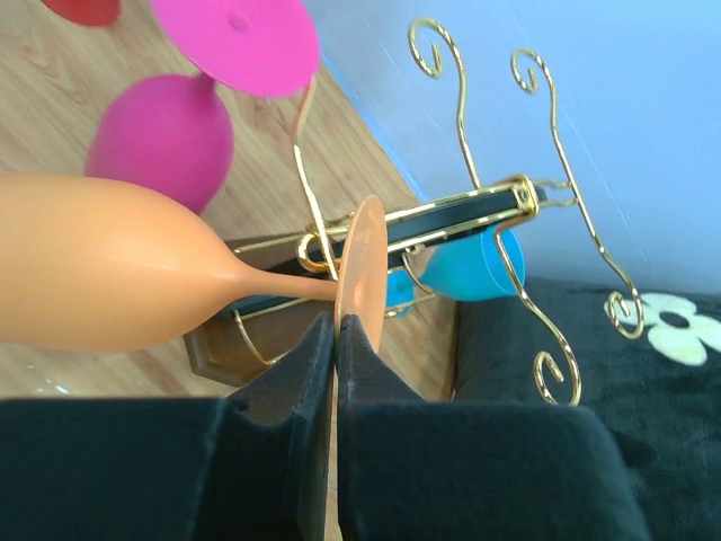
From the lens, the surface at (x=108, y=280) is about 0.137 m away.
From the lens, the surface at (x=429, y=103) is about 0.583 m away.
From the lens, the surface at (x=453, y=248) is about 0.482 m away.
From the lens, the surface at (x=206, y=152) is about 0.253 m away.
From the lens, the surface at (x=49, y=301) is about 0.134 m away.
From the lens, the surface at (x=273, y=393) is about 0.081 m away.
